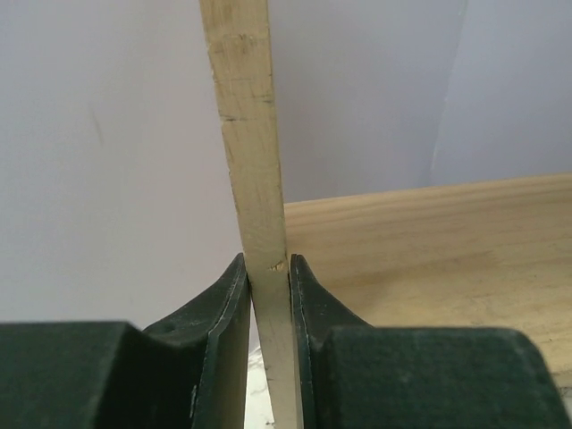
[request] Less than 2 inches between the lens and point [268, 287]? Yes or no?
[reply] No.
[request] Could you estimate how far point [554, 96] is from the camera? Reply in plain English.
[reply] Roughly 19.0 inches from the viewpoint.
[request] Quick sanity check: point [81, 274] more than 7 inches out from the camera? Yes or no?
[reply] Yes.
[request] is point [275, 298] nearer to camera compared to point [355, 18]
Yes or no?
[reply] Yes.
